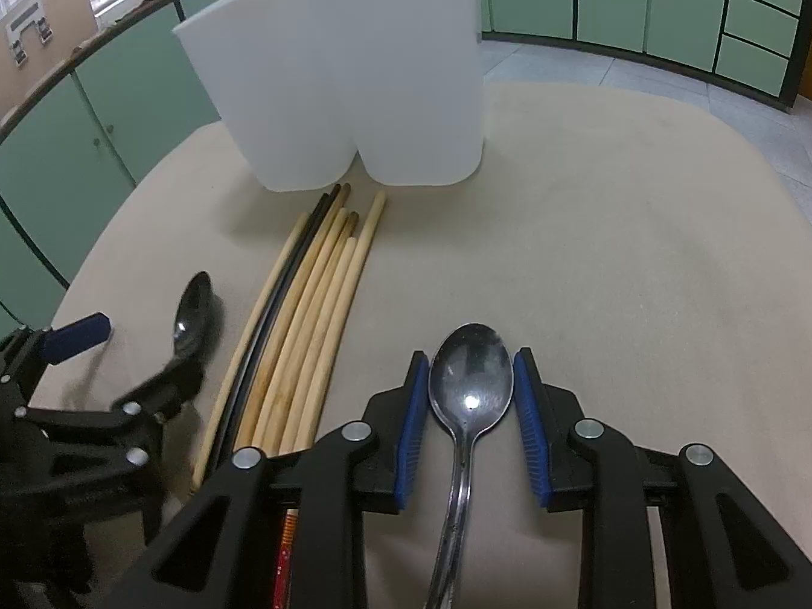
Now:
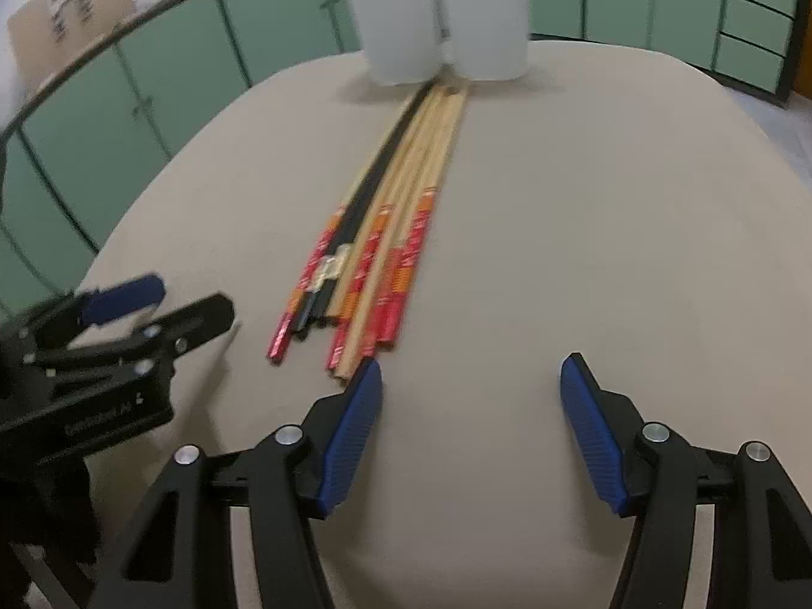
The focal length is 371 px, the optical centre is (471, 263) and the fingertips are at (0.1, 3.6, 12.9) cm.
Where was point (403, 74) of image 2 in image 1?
[296, 178]
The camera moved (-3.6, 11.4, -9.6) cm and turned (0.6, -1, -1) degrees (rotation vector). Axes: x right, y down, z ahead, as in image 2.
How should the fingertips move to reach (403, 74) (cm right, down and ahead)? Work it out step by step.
Same point in image 1: (296, 178)
Lens distortion: too large to triangulate
Estimated depth ≈ 27.9 cm
Right of the camera ≈ -5.7 cm
Down from the camera ≈ -15.9 cm
From the fingertips = (right, down, depth) − fingertips = (-5.7, -15.9, 27.9) − (0.1, 3.6, 12.9) = (-5.8, -19.5, 15.0) cm
Between the fingers? no
